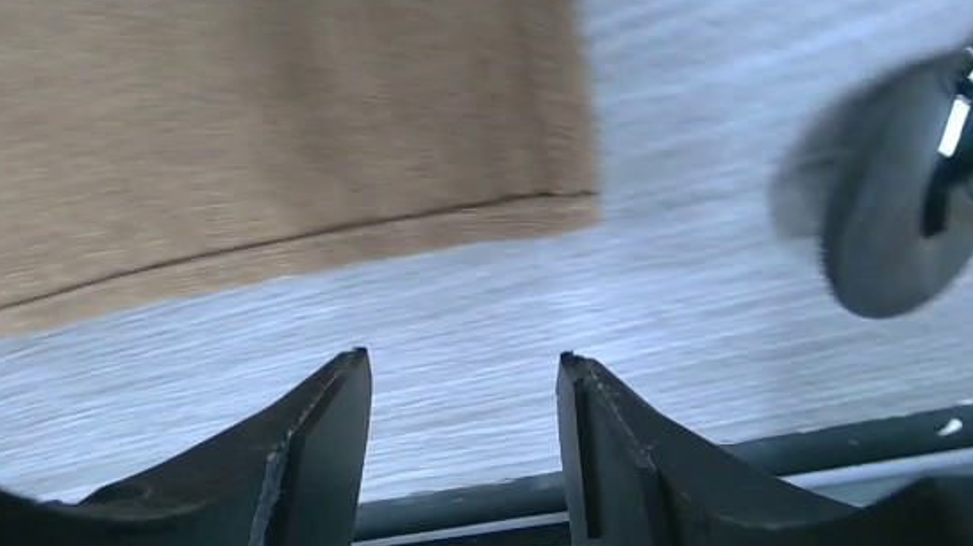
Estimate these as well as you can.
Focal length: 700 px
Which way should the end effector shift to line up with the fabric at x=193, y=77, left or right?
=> Left.
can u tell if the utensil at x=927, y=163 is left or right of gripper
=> Right.
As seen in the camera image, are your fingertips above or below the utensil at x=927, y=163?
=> Below.
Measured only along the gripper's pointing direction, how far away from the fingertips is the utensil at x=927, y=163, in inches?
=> ~1.0 in.
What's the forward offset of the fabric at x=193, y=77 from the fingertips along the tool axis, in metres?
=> ~0.049 m.
